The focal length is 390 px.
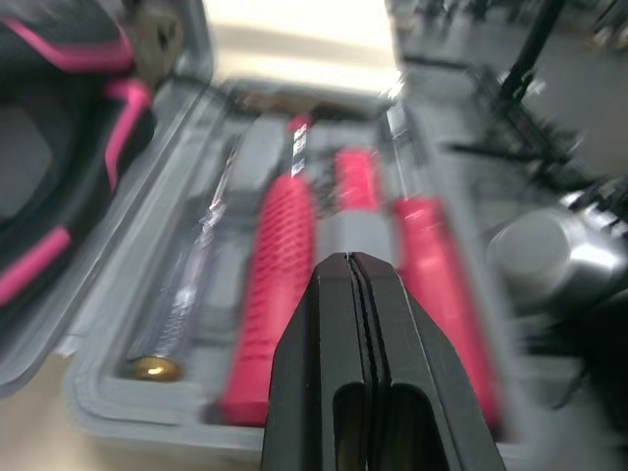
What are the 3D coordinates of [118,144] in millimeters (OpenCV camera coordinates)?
(-73, -33, 142)

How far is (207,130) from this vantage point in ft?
0.635

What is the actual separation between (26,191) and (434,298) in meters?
0.132

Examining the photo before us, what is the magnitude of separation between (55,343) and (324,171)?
12.1 cm

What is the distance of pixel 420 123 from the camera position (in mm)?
207

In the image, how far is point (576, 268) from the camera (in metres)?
0.236

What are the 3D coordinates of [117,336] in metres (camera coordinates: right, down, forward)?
(-0.056, 0.029, 0.109)

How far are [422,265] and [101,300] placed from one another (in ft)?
0.336

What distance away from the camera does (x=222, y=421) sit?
0.097m

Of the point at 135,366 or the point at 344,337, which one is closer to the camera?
the point at 344,337

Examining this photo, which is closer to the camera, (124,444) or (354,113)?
(124,444)

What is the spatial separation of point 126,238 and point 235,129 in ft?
0.298

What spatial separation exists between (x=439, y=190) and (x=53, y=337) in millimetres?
147

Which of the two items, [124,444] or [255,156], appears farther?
[255,156]

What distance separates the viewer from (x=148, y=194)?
153 mm

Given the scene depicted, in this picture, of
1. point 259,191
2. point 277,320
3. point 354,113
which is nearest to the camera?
point 277,320

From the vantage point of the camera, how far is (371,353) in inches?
2.39

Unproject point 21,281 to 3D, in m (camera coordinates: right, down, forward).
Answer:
(-0.082, 0.013, 0.107)

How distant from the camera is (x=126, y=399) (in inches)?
3.71

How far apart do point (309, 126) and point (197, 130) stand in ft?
0.188

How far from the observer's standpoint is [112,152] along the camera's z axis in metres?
0.140

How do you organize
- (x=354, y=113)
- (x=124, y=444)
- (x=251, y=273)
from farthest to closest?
1. (x=354, y=113)
2. (x=251, y=273)
3. (x=124, y=444)

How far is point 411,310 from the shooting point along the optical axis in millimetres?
69
